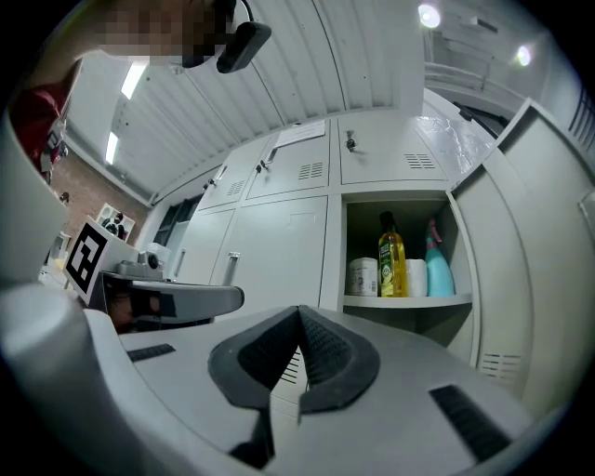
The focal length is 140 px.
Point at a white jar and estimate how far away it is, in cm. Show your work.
Pixel: (362, 276)
Endpoints: (362, 257), (362, 296)
Apparent size = 296 - 257 = 39 px
Physical size ≈ 7.9 cm
Depth = focal length × physical size / apparent size = 140 × 7.9 / 39 = 28.4 cm
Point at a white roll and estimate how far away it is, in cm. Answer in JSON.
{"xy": [415, 278], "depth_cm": 22.5}
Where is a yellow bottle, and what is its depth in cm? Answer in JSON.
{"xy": [391, 260], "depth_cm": 25.9}
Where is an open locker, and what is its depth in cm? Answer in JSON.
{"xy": [409, 299], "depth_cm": 21.3}
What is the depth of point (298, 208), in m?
0.33
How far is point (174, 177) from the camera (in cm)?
267.7
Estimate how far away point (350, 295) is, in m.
0.28
